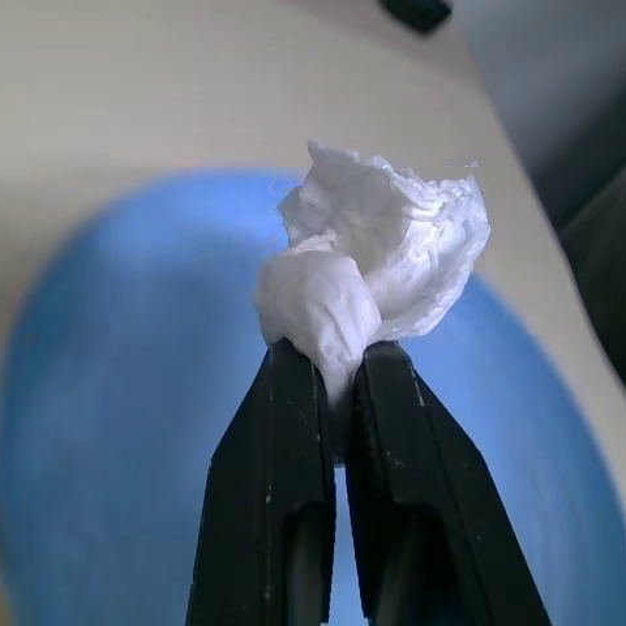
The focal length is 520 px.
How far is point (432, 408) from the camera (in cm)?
7.0
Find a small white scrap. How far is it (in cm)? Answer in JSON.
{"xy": [385, 241], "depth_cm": 9.5}
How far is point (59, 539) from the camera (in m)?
0.120
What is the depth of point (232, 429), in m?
0.067
